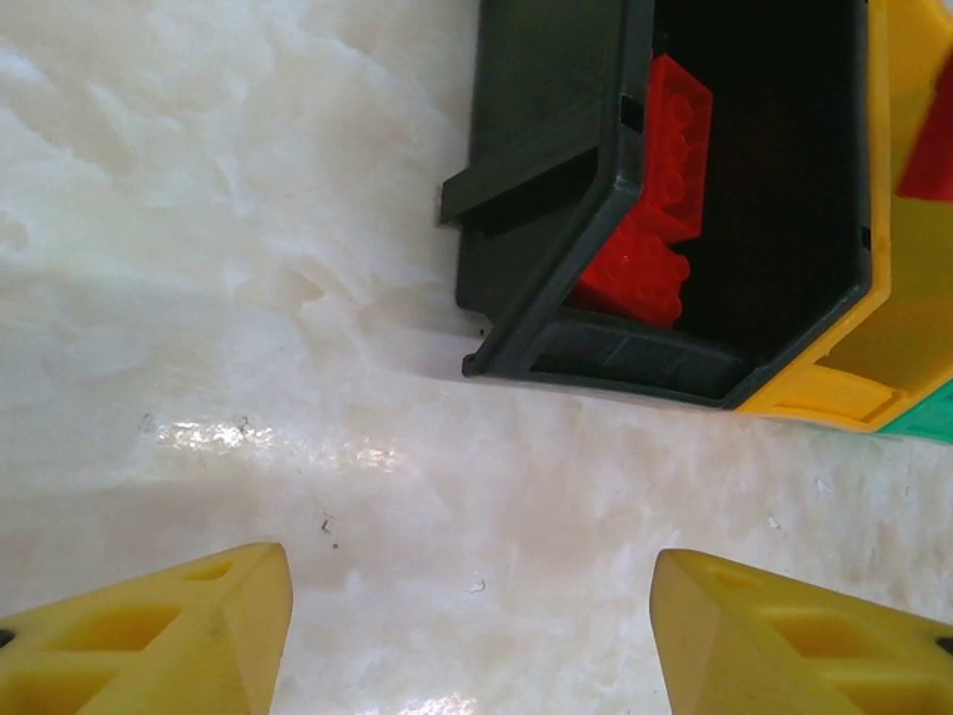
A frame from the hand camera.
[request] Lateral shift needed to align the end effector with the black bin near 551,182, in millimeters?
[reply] right: 20 millimeters
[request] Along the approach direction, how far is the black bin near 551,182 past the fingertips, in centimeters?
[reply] ~8.3 centimeters
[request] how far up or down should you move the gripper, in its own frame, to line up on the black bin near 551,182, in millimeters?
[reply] up: 48 millimeters
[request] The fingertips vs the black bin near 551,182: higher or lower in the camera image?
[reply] lower
